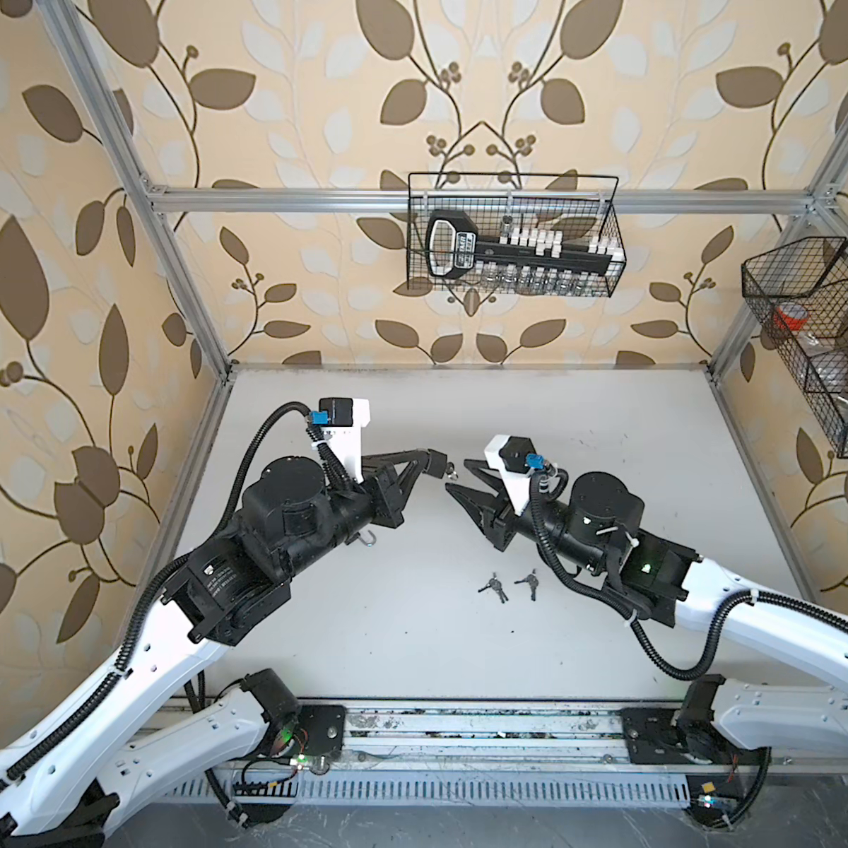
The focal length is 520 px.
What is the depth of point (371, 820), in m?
0.69
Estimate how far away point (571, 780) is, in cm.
71.9
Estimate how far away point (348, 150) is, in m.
0.89
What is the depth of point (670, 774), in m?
0.72
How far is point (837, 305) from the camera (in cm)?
85.7
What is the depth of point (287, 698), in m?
0.67
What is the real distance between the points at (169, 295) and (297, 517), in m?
0.83
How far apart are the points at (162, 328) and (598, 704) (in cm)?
103.5
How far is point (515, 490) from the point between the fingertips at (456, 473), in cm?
9.2
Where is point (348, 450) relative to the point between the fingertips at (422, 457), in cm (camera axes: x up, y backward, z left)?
1.3, 8.0, 7.7
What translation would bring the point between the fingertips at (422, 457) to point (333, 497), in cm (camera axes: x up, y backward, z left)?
-3.1, 11.3, 8.6
